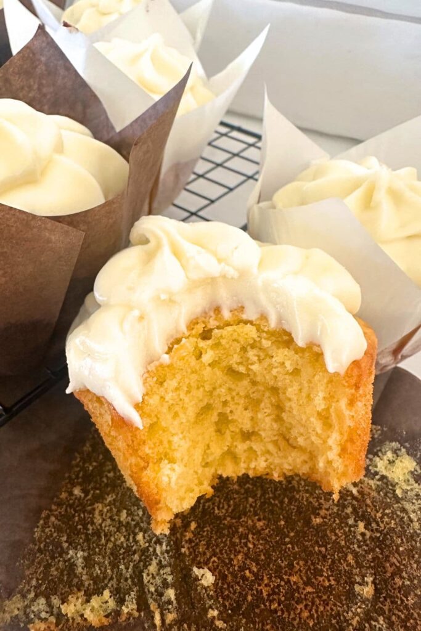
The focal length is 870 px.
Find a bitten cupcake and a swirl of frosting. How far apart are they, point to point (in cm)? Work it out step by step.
Bitten cupcake: pixel (222, 363), depth ≈ 20.6 cm
Swirl of frosting: pixel (192, 292), depth ≈ 19.4 cm
Difference in the image plane ≈ 1.8 cm
Depth difference = 20.6 − 19.4 = 1.2 cm
Total distance = √(difference in the image plane² + depth difference²) = √(1.8² + 1.2²) = 2.2 cm
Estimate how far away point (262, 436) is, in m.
0.22
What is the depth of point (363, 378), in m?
0.20
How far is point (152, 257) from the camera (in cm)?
19.5
